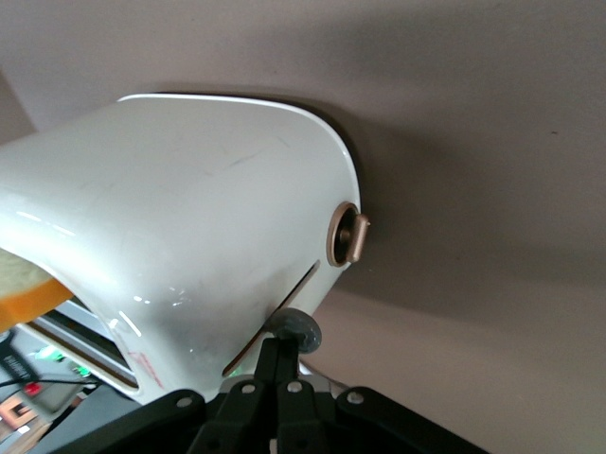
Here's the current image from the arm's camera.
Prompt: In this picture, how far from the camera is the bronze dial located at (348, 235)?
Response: From where the picture was taken, the bronze dial located at (348, 235) is about 21.5 centimetres away.

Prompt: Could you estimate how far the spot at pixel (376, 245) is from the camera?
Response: The distance between the camera and the spot at pixel (376, 245) comes out to 26.7 centimetres.

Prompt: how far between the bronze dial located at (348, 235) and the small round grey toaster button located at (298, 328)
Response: The Euclidean distance from the bronze dial located at (348, 235) to the small round grey toaster button located at (298, 328) measures 7.8 centimetres.

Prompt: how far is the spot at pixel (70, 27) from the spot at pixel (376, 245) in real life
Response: The direct distance between the spot at pixel (376, 245) and the spot at pixel (70, 27) works out to 31.1 centimetres.

